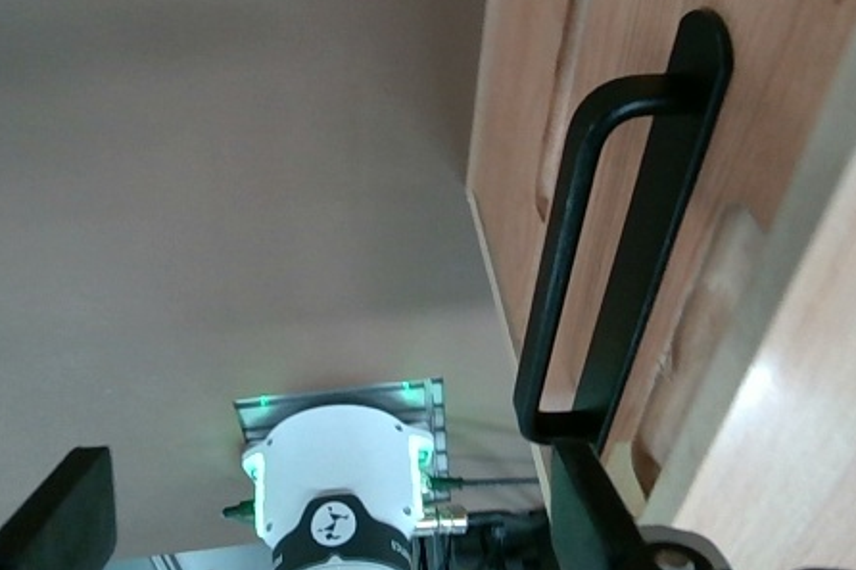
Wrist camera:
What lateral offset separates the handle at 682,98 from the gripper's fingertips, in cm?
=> right 9.7 cm
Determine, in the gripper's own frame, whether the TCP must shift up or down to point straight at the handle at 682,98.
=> up
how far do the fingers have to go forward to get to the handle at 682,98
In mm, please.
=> 59 mm
